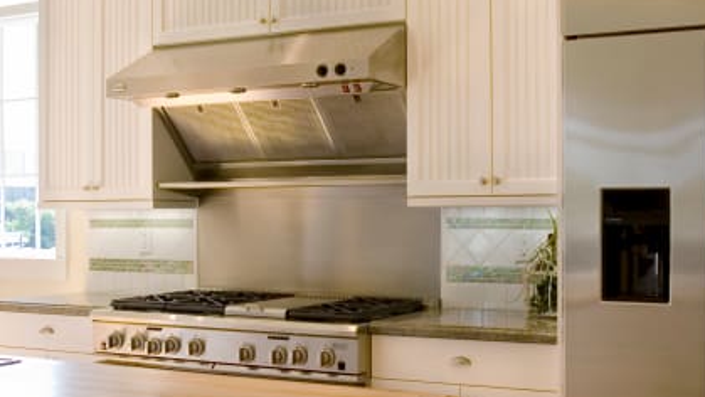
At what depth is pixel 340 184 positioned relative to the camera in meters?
4.35

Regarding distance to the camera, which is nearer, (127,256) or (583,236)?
(583,236)

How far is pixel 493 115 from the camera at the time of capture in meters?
3.85

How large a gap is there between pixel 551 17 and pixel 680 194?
33.5 inches

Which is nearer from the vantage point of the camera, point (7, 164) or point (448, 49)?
point (448, 49)

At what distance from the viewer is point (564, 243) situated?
3450 mm

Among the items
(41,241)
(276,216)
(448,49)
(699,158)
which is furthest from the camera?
(41,241)

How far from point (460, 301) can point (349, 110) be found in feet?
3.02

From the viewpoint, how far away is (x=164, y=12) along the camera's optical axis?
4631mm

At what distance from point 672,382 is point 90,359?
2.47 meters

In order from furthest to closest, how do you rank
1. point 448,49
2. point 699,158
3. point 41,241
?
point 41,241 > point 448,49 > point 699,158

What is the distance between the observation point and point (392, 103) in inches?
166

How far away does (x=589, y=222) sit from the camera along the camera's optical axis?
3.40m

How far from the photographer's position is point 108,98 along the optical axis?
15.3 feet

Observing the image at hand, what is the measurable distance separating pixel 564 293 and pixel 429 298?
938 mm

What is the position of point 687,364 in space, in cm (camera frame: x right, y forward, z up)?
(106, 325, -52)

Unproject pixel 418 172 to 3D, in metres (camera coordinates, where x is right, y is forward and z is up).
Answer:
(0.25, 4.01, 0.10)

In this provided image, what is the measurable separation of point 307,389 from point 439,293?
193cm

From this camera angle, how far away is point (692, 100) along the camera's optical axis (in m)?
3.27

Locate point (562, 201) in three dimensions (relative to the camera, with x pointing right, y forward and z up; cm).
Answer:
(70, 346, -1)

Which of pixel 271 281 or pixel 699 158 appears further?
pixel 271 281

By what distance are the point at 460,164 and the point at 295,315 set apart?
850mm

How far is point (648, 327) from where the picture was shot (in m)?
3.31
